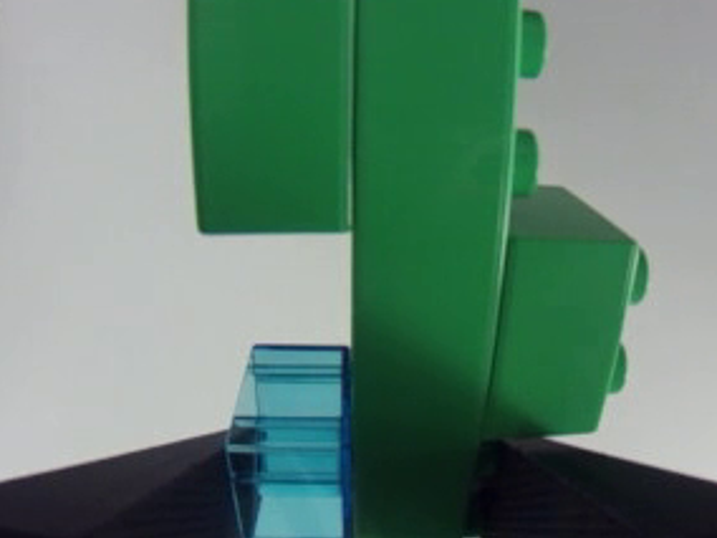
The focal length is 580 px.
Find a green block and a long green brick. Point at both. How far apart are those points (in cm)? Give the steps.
Green block: at (271, 16), depth ≈ 7.9 cm
Long green brick: at (438, 21), depth ≈ 7.7 cm
Gap in the image plane ≈ 2.5 cm
Depth gap = 7.9 - 7.7 = 0.2 cm
Distance = sqrt(gap in the image plane^2 + depth gap^2) = sqrt(2.5^2 + 0.2^2) = 2.5 cm
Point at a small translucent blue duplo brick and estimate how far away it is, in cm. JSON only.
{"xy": [291, 412], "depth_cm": 11.3}
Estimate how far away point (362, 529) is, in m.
0.115
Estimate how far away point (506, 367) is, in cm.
10.2
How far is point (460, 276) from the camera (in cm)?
9.5
